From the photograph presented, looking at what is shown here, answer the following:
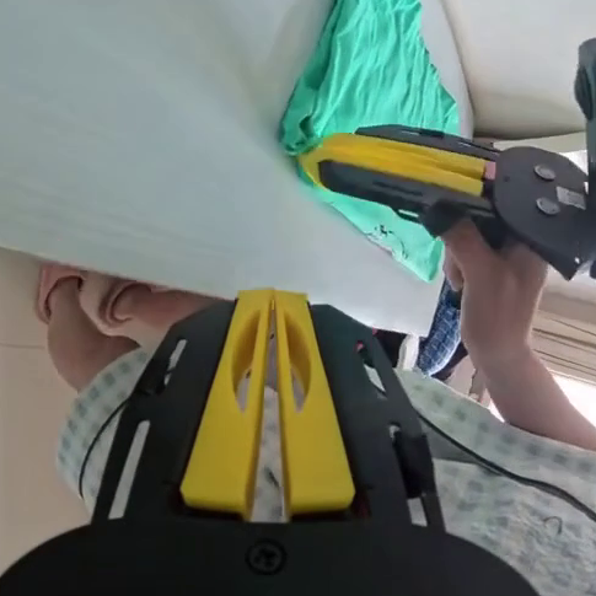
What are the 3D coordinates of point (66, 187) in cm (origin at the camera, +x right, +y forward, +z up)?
(-10.8, 13.5, 5.2)

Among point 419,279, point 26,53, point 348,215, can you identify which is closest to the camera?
point 26,53

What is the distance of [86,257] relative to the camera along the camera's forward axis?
5.95 inches

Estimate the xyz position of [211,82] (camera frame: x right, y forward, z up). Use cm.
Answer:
(-5.1, 18.2, 13.1)

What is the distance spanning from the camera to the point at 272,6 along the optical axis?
0.20 metres

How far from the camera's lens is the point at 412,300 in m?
0.57

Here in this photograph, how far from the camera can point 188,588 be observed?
41 mm

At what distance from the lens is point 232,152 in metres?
0.21

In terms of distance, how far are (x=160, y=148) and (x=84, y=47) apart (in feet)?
0.22

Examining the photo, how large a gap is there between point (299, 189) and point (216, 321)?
19.6cm

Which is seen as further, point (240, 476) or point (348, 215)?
point (348, 215)

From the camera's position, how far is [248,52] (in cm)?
19.7

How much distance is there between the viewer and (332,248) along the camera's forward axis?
0.33 metres

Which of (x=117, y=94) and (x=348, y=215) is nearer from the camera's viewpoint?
(x=117, y=94)

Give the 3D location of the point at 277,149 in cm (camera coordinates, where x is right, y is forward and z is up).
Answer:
(-1.5, 24.2, 11.0)

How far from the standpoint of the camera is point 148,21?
0.455ft

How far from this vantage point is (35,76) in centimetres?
10.7

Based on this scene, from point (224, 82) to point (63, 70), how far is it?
10.1 cm

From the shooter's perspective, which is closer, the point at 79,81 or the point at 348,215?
the point at 79,81

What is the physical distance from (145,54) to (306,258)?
0.20m

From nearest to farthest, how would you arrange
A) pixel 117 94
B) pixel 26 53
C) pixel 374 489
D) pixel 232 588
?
pixel 232 588, pixel 374 489, pixel 26 53, pixel 117 94

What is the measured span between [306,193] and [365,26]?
0.19 meters

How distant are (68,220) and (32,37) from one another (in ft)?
0.30
